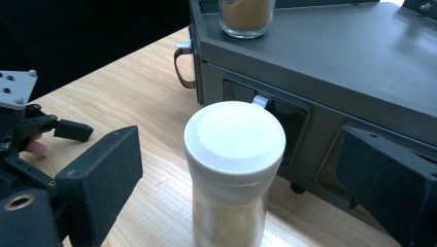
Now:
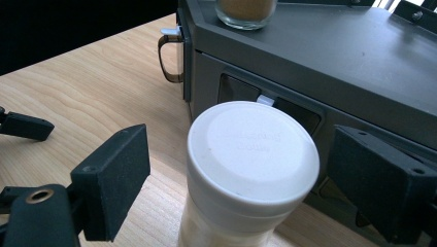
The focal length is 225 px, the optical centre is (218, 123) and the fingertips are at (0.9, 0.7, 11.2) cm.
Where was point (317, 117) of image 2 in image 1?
[305, 113]
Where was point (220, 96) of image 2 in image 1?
[224, 98]
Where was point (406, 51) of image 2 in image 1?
[407, 46]
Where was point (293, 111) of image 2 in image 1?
[285, 108]
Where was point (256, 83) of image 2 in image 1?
[252, 86]
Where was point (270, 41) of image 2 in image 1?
[268, 48]
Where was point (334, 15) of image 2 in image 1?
[337, 15]
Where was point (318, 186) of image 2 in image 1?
[316, 175]
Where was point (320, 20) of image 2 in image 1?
[321, 21]
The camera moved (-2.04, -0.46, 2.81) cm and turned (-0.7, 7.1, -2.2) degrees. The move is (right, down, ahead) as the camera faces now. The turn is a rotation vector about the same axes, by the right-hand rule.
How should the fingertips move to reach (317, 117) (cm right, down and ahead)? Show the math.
In image 1: (305, 113)
Lens distortion: small
Without the rotation = (305, 113) rotated by (0.7, -7.1, 2.2) degrees = (275, 113)
Disparity in x = 275 − 317 = -42 px
Pixels from centre = 275 − 218 = 57 px
Depth = (focal length × move right − pixels from centre × move ahead) ÷ disparity = (225 × (-2.04) − 57 × 2.81) ÷ (-42) = (-459 − 160.17) ÷ (-42) = -619.17 ÷ (-42) = 14.7 cm
Right of the camera = (x − centre x) × depth ÷ focal length = (317 − 218) × 14.7 ÷ 225 = 6.5 cm
Down from the camera = (y − centre y) × depth ÷ focal length = (117 − 123) × 14.7 ÷ 225 = -0.4 cm
Offset = (right, down, depth) − fingertips = (6.5, -0.4, 14.7) − (0.9, 0.7, 11.2) = (5.6, -1.1, 3.5) cm
Is that point where the fingertips would close? no
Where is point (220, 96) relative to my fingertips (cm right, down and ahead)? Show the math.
In image 1: (224, 98)
Lens distortion: small
Without the rotation = (224, 98) rotated by (0.7, -7.1, 2.2) degrees = (197, 95)
Disparity in x = 197 − 220 = -23 px
Pixels from centre = 197 − 218 = -21 px
Depth = (focal length × move right − pixels from centre × move ahead) ÷ disparity = (225 × (-2.04) − (-21) × 2.81) ÷ (-23) = (-459 − (-59.01)) ÷ (-23) = -399.99 ÷ (-23) = 17.4 cm
Right of the camera = (x − centre x) × depth ÷ focal length = (220 − 218) × 17.4 ÷ 225 = 0.2 cm
Down from the camera = (y − centre y) × depth ÷ focal length = (96 − 123) × 17.4 ÷ 225 = -2.1 cm
Offset = (right, down, depth) − fingertips = (0.2, -2.1, 17.4) − (0.9, 0.7, 11.2) = (-0.7, -2.8, 6.2) cm
Is that point where the fingertips would close? no
